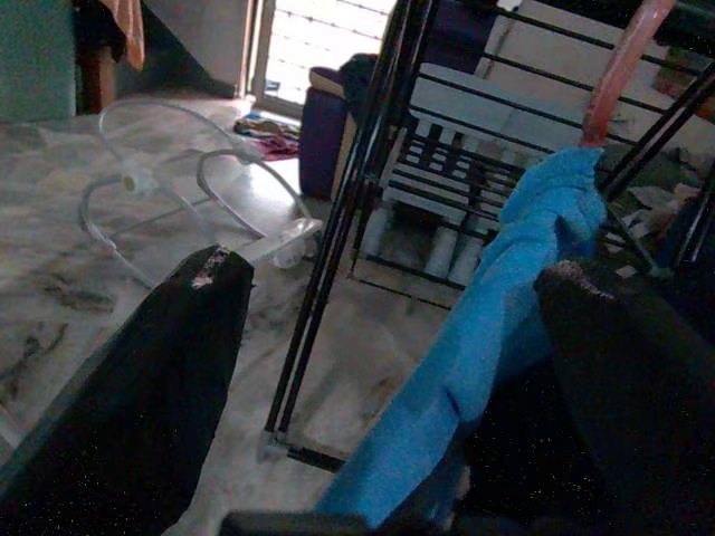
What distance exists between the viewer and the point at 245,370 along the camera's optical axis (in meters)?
1.000

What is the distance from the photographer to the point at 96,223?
127.5 centimetres

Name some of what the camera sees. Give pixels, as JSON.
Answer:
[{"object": "pink hanger", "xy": [621, 68]}]

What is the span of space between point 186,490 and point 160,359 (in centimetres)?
2.5

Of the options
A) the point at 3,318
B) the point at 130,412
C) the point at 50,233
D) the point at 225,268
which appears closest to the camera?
the point at 130,412

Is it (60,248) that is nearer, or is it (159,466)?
(159,466)

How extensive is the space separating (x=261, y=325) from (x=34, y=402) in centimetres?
47.2

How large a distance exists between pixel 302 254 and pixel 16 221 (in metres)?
0.772

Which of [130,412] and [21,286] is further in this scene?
[21,286]

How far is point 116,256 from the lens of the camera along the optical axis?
1.166 meters

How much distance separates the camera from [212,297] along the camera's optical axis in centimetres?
7.8

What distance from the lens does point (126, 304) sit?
1066mm

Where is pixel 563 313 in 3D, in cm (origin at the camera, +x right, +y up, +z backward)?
(4.0, -1.0, -8.8)

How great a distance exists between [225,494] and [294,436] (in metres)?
0.161

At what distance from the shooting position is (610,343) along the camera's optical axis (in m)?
0.077

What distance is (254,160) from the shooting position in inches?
51.62

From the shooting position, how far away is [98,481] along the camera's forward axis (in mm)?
56

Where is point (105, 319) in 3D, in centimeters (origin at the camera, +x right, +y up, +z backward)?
(-57.3, -12.8, -101.5)
